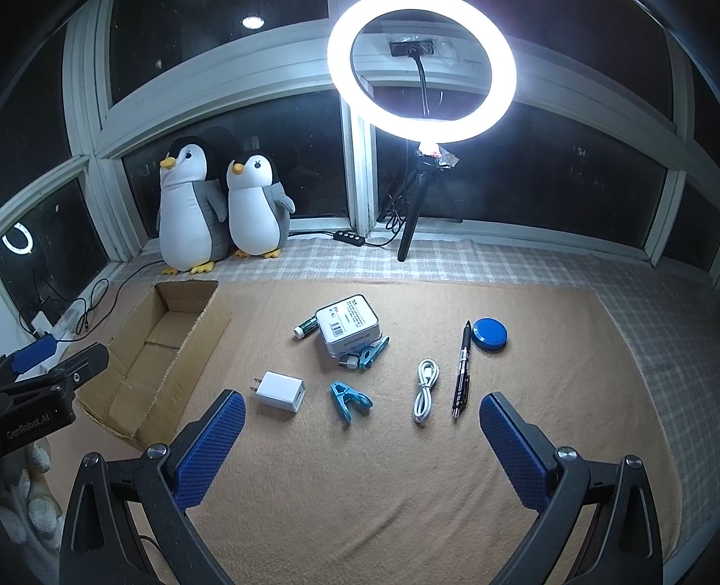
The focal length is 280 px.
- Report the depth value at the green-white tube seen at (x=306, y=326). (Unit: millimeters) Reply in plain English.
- The camera sees the green-white tube seen at (x=306, y=326) at a depth of 373 mm.
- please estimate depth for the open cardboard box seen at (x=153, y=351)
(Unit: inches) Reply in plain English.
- The open cardboard box seen at (x=153, y=351) appears at a camera distance of 14.2 in.
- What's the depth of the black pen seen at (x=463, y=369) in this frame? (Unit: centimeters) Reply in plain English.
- Looking through the camera, the black pen seen at (x=463, y=369) is about 31.3 cm away.
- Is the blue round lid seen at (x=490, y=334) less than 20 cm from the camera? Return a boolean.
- False
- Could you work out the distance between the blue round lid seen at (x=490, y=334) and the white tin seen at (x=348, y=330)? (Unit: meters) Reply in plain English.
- The distance separating the blue round lid seen at (x=490, y=334) and the white tin seen at (x=348, y=330) is roughly 0.189 m.
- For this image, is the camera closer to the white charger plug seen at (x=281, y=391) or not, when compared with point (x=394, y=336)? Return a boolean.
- True
